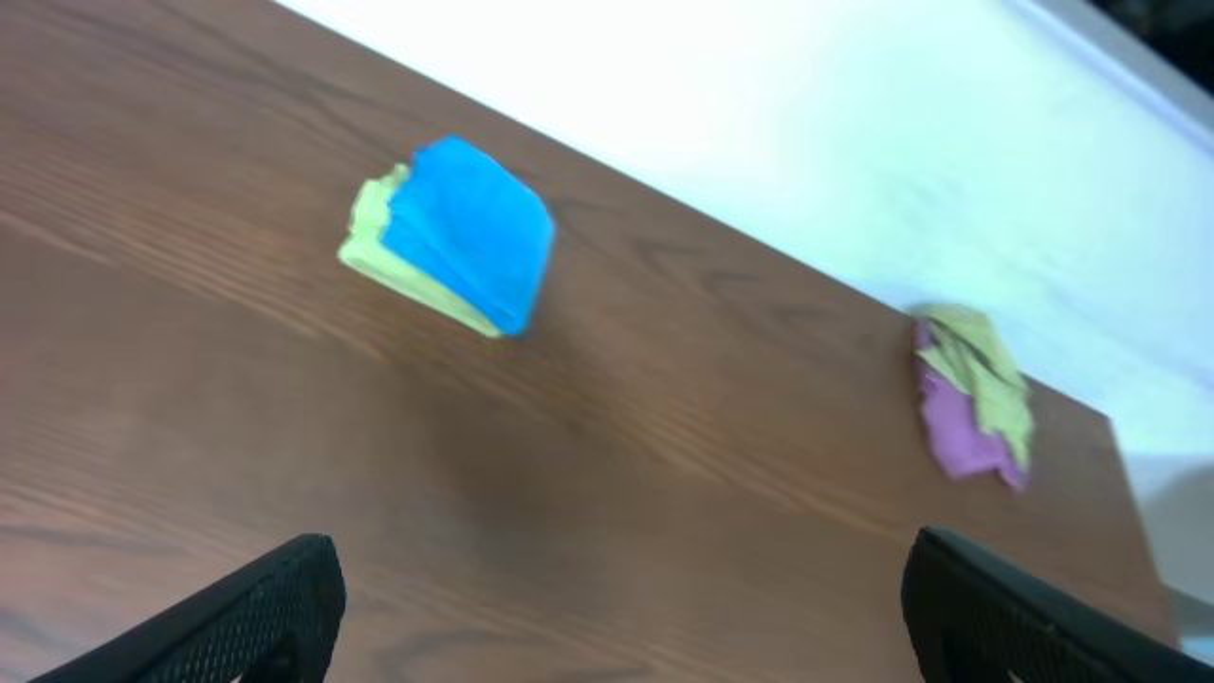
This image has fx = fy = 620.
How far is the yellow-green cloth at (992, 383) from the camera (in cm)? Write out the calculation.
Real size ≈ 21.0 cm
Endpoints: (929, 306), (1031, 431)
Apparent size = √((1031 − 929)² + (431 − 306)²) = 161 px
Depth = focal length × real size ÷ apparent size = 620 × 21.0 ÷ 161 = 80.9 cm
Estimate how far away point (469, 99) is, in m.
0.702
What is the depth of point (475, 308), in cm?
54.7
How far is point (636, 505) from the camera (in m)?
0.571
